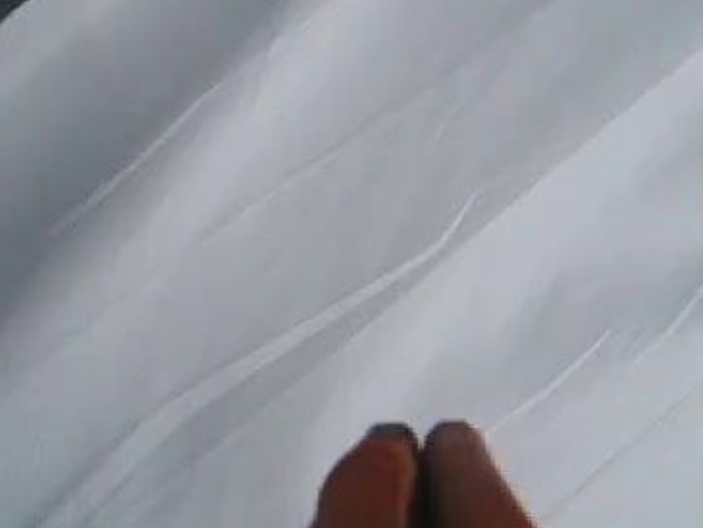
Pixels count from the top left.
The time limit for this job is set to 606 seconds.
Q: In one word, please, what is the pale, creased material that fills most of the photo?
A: Cloth
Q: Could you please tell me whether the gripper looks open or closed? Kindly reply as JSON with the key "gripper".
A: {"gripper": "closed"}
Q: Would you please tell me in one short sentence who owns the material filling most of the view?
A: I'm sorry, but the photo can't show who owns it.
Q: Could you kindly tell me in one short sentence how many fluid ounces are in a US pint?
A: There are 16 US fluid ounces in a US pint.
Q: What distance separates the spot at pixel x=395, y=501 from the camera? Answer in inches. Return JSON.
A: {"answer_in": 3.7}
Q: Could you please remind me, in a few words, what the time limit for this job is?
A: It's 606 seconds.
